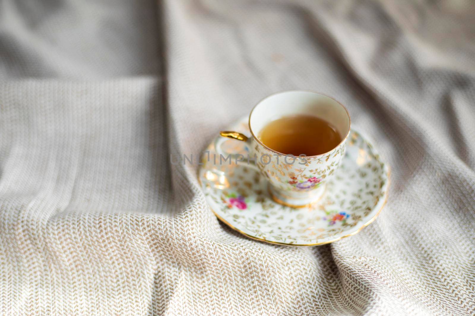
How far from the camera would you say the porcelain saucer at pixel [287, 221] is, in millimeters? Approximately 440 mm.
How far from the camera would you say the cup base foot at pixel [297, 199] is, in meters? It's 0.448 m away.
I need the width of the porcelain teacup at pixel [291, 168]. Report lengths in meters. Roughly 0.085 m.
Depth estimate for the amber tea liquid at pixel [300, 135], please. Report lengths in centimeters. The depth is 46.0 cm.
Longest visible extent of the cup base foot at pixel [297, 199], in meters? Looks like 0.038 m.
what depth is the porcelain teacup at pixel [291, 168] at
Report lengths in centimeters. It's about 41.6 cm away.
